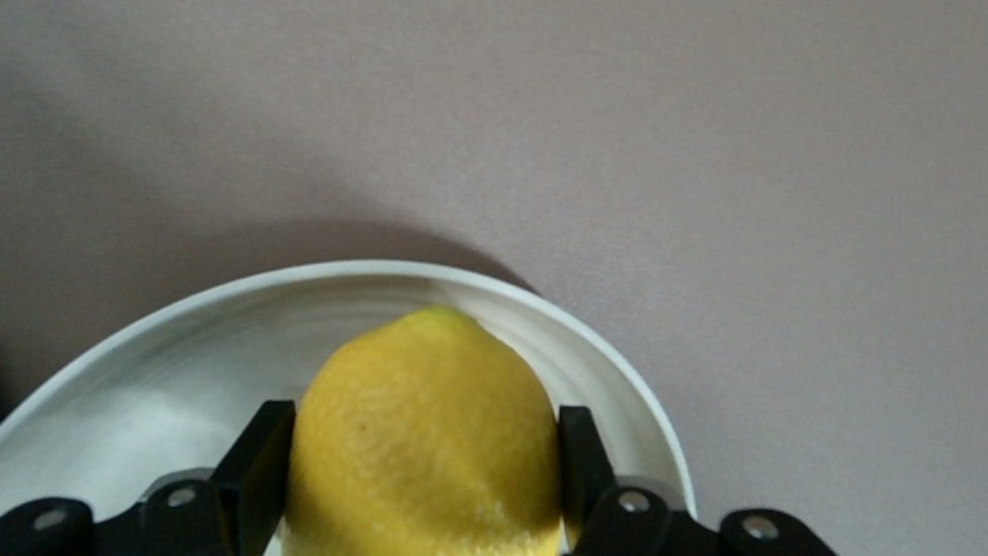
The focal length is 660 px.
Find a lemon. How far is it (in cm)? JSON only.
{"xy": [425, 473], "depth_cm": 12.1}
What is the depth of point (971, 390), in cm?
24.3
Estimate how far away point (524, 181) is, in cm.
18.3
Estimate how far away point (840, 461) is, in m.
0.232
